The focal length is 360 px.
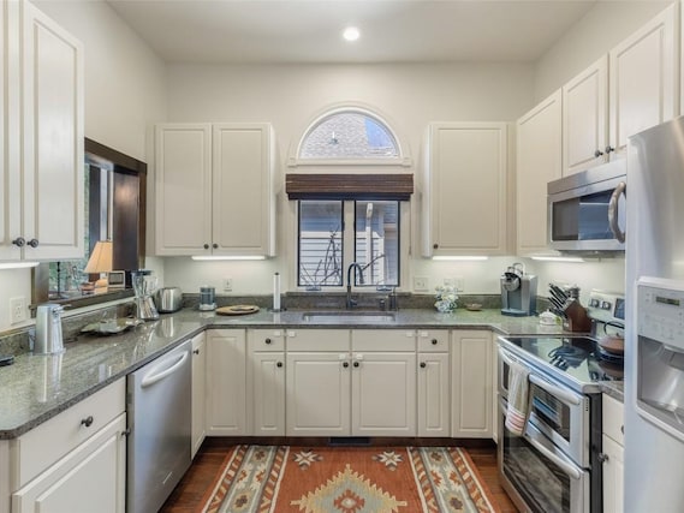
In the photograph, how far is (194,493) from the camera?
6.80 ft

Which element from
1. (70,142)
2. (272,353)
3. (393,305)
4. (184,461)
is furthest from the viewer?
(393,305)

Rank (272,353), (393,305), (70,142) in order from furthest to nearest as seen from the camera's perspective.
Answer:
1. (393,305)
2. (272,353)
3. (70,142)

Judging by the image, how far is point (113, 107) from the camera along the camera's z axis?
236 centimetres

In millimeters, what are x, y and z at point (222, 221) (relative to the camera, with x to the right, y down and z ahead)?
(-909, -266, 2712)

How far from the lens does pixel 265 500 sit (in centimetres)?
200

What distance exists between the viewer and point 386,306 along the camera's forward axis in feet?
9.79

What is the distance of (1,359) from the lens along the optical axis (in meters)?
1.51

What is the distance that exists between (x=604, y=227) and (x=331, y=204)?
1975mm

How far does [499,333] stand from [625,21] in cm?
200

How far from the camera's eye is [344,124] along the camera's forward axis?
3145mm

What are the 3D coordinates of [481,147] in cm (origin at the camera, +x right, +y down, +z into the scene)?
(105, -83, 271)

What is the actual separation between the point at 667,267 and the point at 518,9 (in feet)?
7.17

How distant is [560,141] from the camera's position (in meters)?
2.15

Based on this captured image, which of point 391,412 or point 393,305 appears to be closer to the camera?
point 391,412

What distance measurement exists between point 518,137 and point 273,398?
2.58 meters

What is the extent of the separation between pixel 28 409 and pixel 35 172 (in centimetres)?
88

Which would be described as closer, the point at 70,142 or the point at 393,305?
the point at 70,142

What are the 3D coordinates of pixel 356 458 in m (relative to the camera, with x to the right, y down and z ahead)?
(0.10, 1.36, 2.40)

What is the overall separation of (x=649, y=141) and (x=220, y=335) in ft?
7.88

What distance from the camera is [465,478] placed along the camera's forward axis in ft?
7.26

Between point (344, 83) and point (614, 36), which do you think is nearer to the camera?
point (614, 36)

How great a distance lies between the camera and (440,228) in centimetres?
274
